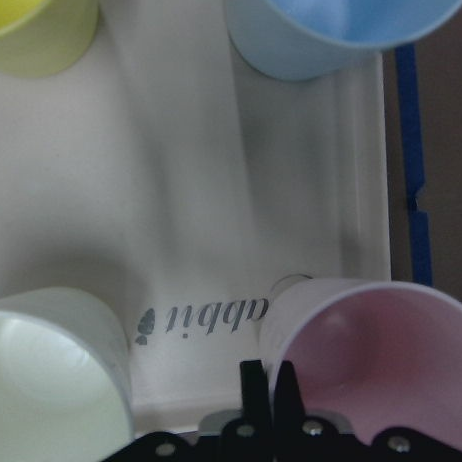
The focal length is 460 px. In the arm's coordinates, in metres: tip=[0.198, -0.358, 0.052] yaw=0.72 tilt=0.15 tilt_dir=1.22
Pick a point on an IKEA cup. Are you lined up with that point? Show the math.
IKEA cup: at (17, 379)
Spot straight below the gripper: (241, 343)
Error right in the picture ≈ -0.099 m
Error up in the picture ≈ -0.008 m
Picture right, in the arm's axes = (cos(yaw), sin(yaw)) = (cos(0.72), sin(0.72)) = (0.752, 0.659)
Picture up, in the arm's axes = (-sin(yaw), cos(yaw)) = (-0.659, 0.752)
Move = error right * picture right + error up * picture up = -0.099 * (0.752, 0.659) + (-0.008) * (-0.659, 0.752) = (-0.069, -0.071) m
Target = tip + move = (0.198, -0.358) + (-0.069, -0.071) = (0.129, -0.429) m
Length of the move = sqrt((-0.069)^2 + (-0.071)^2) = 0.099 m
Lined up (within 0.02 m)? 0.099 >= 0.02, so no
